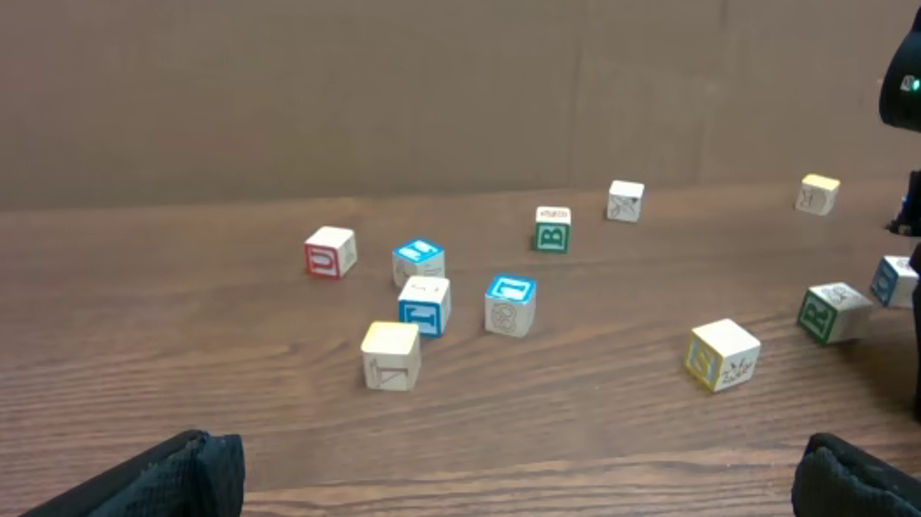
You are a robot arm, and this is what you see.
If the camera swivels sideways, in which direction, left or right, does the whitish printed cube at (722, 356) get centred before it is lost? Right.
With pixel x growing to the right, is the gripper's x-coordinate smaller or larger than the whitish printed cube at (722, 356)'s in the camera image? Smaller.
